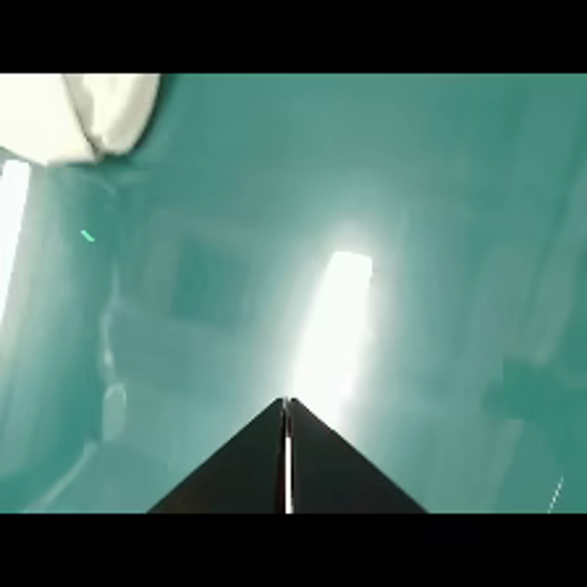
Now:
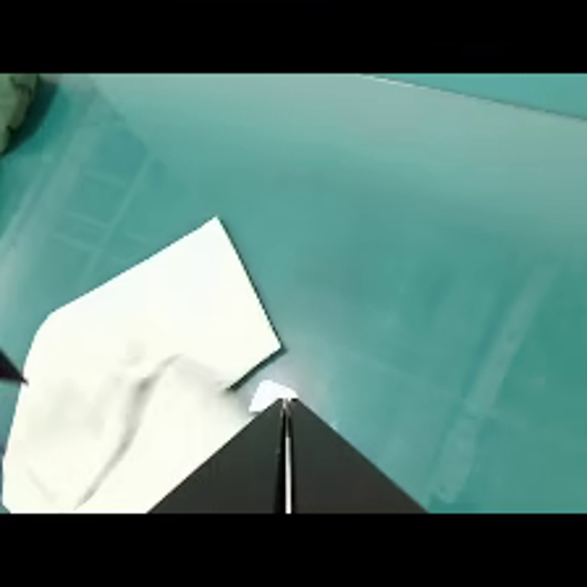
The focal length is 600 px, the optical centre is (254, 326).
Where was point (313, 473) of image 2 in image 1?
on the gripper
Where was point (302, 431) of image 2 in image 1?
on the gripper
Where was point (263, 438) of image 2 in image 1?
on the gripper
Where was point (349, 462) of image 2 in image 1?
on the gripper
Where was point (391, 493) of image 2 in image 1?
on the gripper
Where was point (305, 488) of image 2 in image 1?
on the gripper
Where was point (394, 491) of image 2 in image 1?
on the gripper
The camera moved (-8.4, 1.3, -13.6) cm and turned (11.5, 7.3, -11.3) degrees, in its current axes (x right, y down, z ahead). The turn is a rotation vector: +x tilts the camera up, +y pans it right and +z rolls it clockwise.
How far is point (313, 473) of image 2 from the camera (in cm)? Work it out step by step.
Same point in image 1: it moves with the camera, so can't triangulate
Estimated depth ≈ 12.8 cm
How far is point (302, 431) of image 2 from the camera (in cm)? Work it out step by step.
Same point in image 1: it moves with the camera, so can't triangulate
Estimated depth ≈ 14.5 cm
